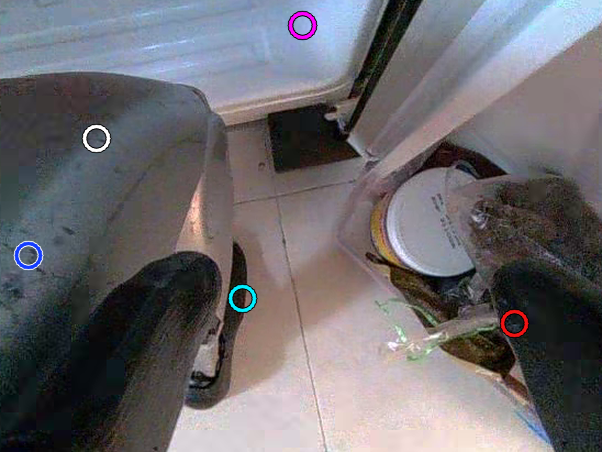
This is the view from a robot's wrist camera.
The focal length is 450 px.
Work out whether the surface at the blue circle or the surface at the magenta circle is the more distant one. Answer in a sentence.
Between the surface at the blue circle and the surface at the magenta circle, the greater distance from the camera belongs to the surface at the magenta circle.
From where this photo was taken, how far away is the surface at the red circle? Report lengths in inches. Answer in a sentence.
The surface at the red circle has a depth from the camera of 3.6 in.
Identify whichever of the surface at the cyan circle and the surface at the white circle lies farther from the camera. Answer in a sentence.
Between the surface at the cyan circle and the surface at the white circle, the one lying at greater depth is the surface at the cyan circle.
